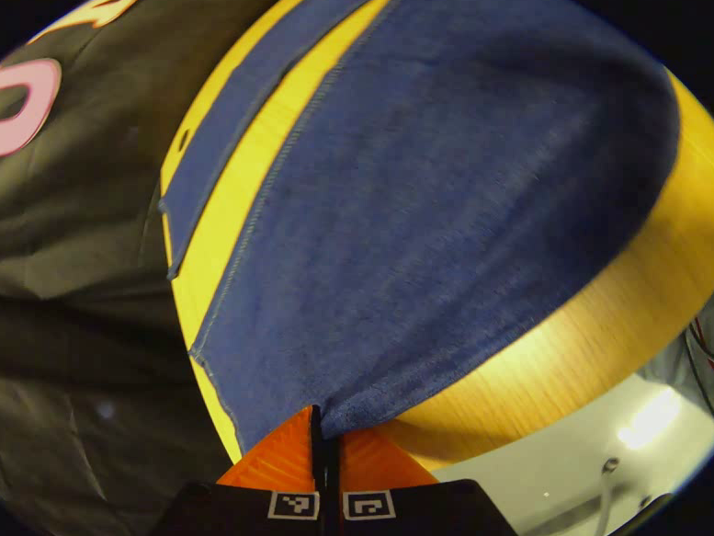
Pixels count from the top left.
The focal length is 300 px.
Using depth, how far is the spot at pixel column 364, row 424 from the jeans at column 421, row 223 (m)? Just the number. -> 0.099
Need the closer of the spot at pixel column 149, row 253 and the spot at pixel column 376, row 112 to the camera. -> spot at pixel column 376, row 112
I want to know how far the jeans at column 421, row 223 is from the camera. [m] Just the number. -> 0.114
